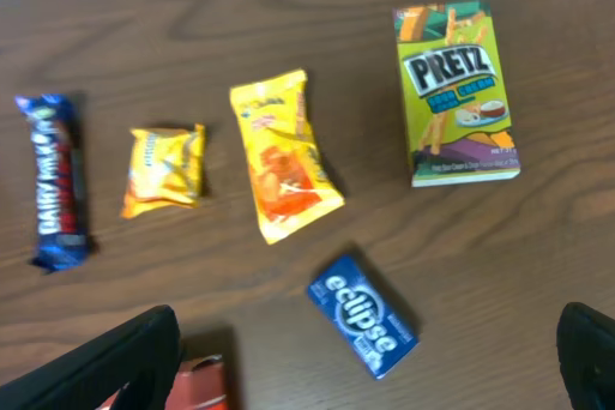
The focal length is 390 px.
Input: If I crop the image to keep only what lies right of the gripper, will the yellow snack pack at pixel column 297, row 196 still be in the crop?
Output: No.
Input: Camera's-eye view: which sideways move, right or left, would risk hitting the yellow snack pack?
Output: Left.
